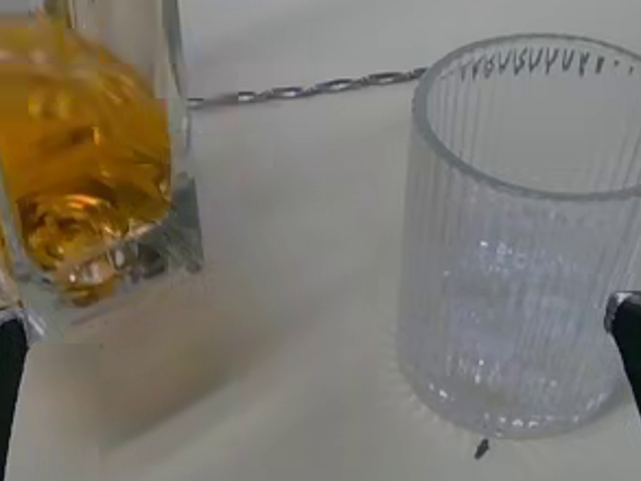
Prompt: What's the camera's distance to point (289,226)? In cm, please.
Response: Looking through the camera, point (289,226) is about 32.1 centimetres away.

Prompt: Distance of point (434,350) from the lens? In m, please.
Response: In camera coordinates, point (434,350) has a depth of 0.250 metres.

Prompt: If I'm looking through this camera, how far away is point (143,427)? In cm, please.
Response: Relative to the camera, point (143,427) sits at a depth of 25.7 centimetres.

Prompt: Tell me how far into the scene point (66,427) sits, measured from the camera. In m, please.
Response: The estimated depth of point (66,427) from the camera is 0.256 metres.

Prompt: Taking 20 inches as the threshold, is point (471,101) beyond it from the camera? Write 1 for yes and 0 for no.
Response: 0

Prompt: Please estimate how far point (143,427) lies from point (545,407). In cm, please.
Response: The 3D distance between point (143,427) and point (545,407) comes to 11.9 centimetres.

